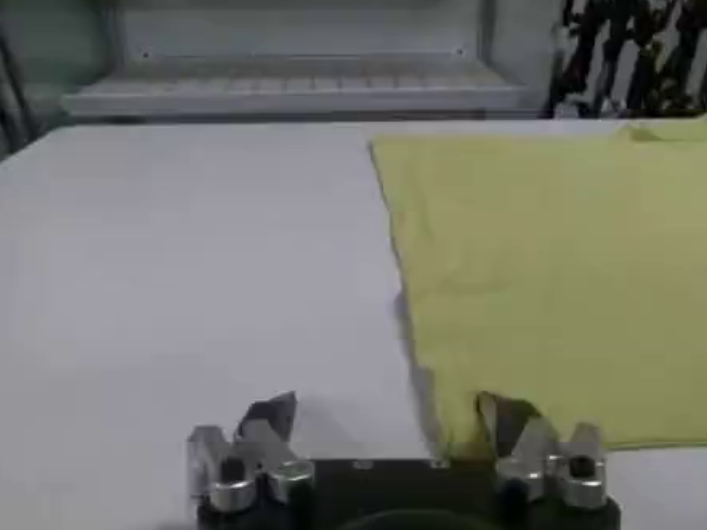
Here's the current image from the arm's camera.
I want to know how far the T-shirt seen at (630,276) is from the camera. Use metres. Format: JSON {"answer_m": 0.325}
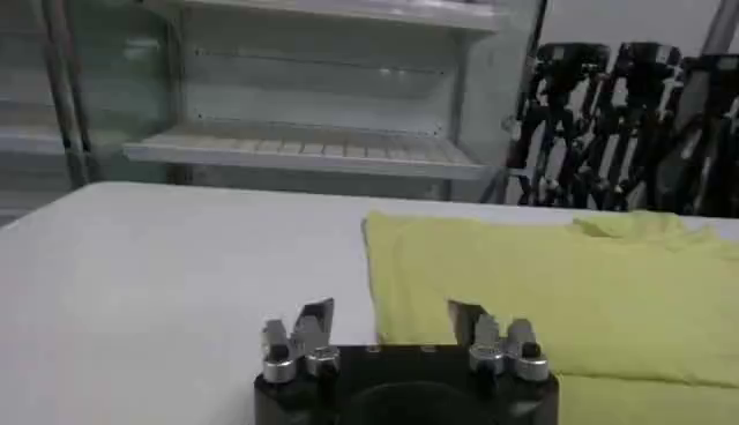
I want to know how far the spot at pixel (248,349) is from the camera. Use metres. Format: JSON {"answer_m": 0.253}
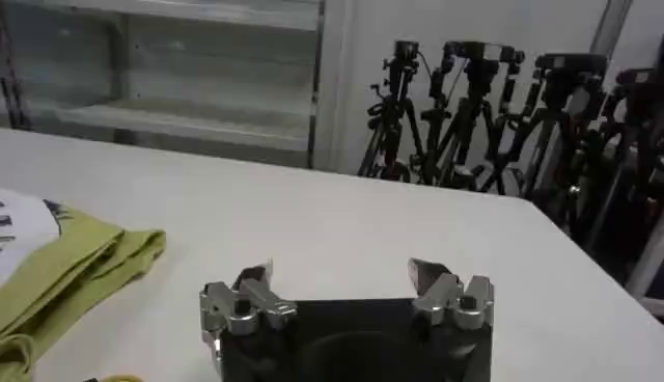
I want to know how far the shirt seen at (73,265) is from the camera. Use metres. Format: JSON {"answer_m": 0.321}
